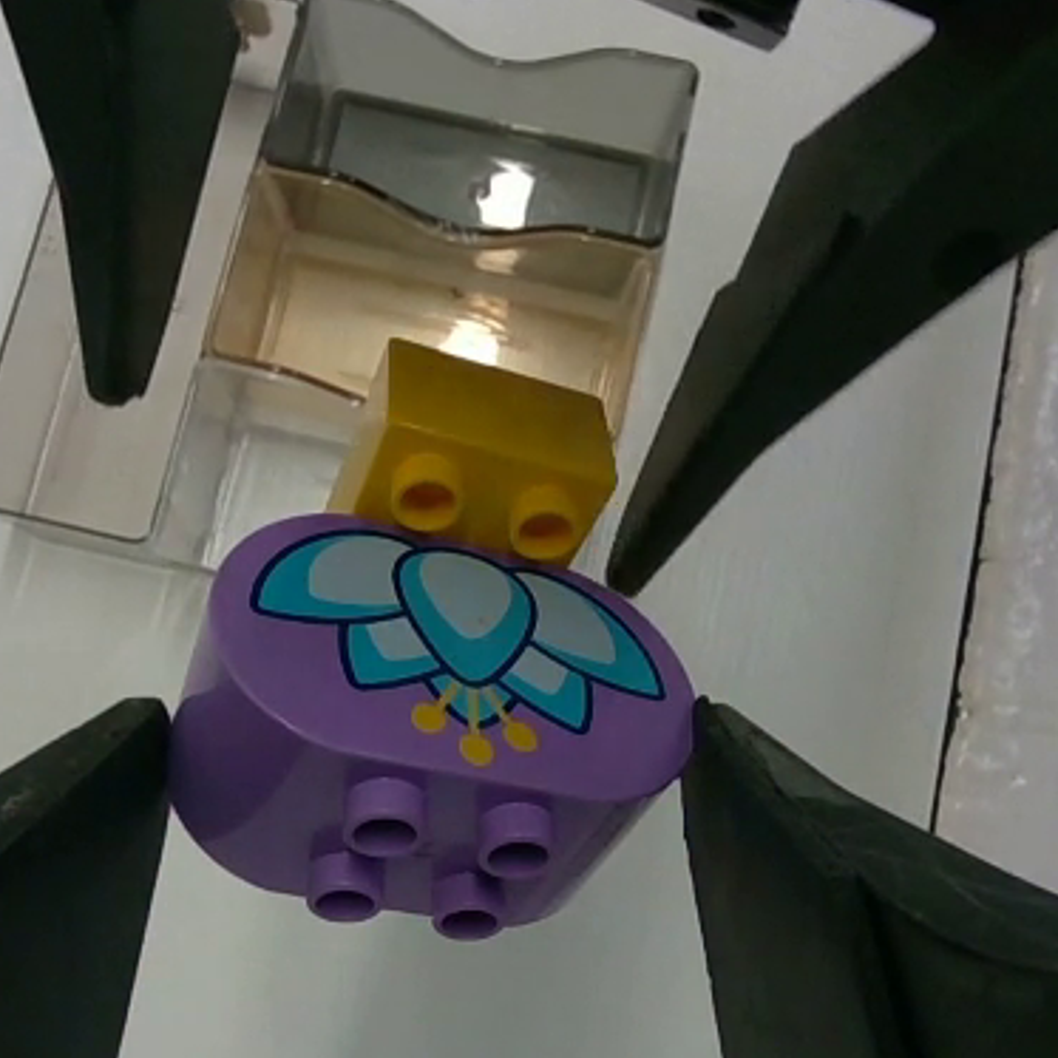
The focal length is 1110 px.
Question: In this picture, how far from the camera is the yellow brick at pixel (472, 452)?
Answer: 14 cm

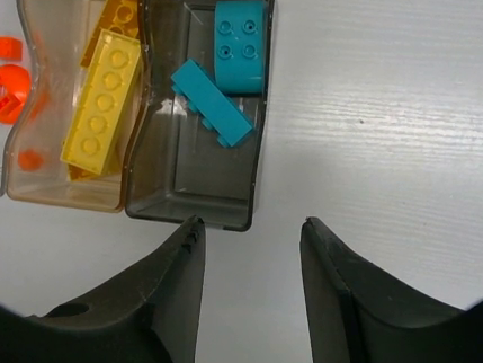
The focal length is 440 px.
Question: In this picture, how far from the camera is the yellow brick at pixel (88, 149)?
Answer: 31 cm

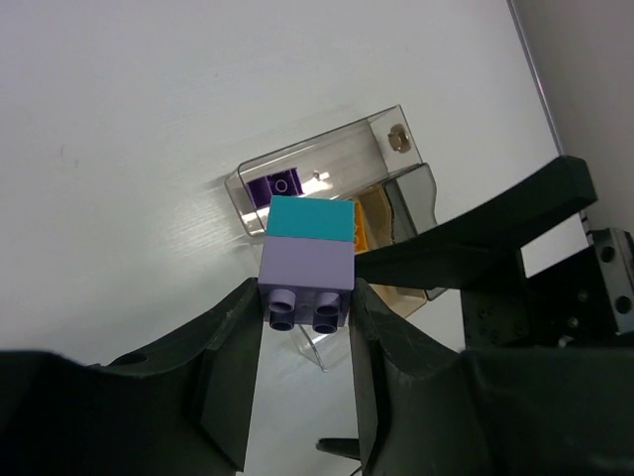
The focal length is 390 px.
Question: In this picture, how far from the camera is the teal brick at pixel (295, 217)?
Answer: 14 cm

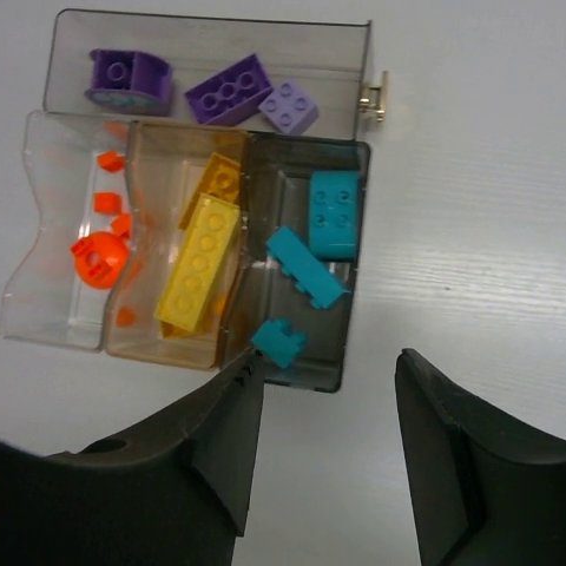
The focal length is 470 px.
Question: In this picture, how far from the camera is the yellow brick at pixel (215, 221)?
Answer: 33 cm

